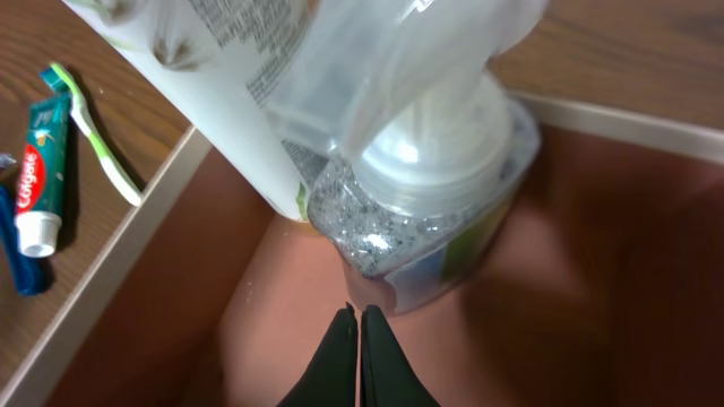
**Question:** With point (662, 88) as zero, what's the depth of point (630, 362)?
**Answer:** around -8.1 cm

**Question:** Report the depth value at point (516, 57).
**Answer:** around 25.8 cm

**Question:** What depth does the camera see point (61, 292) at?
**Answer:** around 22.2 cm

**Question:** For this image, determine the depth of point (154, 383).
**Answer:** around 17.9 cm

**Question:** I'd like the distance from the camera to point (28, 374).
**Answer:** around 12.8 cm

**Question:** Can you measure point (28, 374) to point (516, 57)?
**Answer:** around 30.8 cm

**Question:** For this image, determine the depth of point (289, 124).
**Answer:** around 11.7 cm

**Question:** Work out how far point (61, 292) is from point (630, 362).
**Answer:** around 30.3 cm

